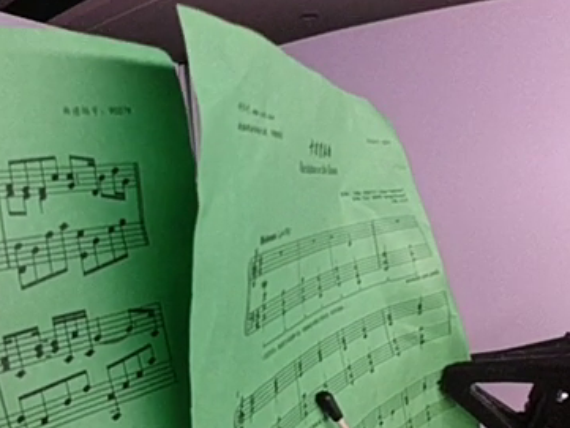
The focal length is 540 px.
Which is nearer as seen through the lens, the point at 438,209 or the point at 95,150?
the point at 95,150

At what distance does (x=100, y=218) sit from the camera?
0.139 m

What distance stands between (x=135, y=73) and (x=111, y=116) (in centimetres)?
1.8

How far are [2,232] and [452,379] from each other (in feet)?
0.761

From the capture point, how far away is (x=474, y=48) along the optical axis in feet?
2.067

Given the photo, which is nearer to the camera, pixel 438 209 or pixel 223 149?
pixel 223 149

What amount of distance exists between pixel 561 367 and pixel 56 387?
9.13 inches

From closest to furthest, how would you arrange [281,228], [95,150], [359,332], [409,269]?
1. [95,150]
2. [281,228]
3. [359,332]
4. [409,269]

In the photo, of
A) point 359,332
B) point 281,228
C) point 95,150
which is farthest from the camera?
point 359,332

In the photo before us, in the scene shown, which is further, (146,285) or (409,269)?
(409,269)

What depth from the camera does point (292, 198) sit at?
0.652ft

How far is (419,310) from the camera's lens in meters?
0.264

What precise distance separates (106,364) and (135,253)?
0.106 ft

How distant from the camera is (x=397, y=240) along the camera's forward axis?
26.7cm

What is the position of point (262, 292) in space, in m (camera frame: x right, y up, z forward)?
(-0.007, -0.026, 0.177)

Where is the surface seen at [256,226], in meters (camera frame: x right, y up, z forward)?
(-0.009, -0.004, 0.173)

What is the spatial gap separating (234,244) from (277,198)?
0.033 metres

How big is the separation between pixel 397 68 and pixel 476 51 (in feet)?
0.350

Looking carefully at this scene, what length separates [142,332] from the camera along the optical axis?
5.65 inches

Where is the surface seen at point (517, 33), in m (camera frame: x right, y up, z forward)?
(0.289, 0.224, 0.604)

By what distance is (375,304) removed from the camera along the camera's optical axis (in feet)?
0.801

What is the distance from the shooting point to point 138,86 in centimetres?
15.6

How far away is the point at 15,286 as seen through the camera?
115mm
